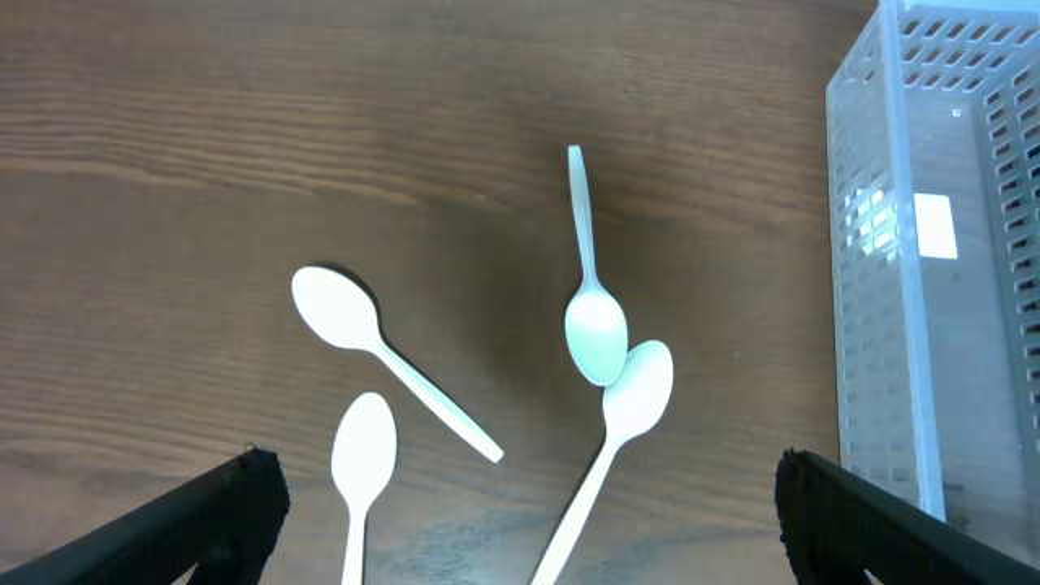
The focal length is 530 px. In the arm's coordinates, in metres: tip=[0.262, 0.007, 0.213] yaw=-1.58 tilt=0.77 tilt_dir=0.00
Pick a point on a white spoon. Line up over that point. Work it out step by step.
White spoon: at (593, 319)
Spot straight below the gripper: (525, 470)
Gap right in the image ≈ 0.040 m
Gap up in the image ≈ 0.087 m
Image right, in the arm's axes = (cos(yaw), sin(yaw)) = (cos(-1.58), sin(-1.58)) = (-0.009, -1.000)
Image up, in the arm's axes = (-sin(yaw), cos(yaw)) = (1.000, -0.009)
Move = gap right × image right + gap up × image up = 0.040 × (-0.009, -1.000) + 0.087 × (1.000, -0.009) = (0.087, -0.041) m
Target = tip + move = (0.262, 0.007) + (0.087, -0.041) = (0.349, -0.034) m
Distance to move = √(0.087² + (-0.041)²) = 0.096 m
Already lined up (within 0.02 m)? 0.096 ≥ 0.02, so no
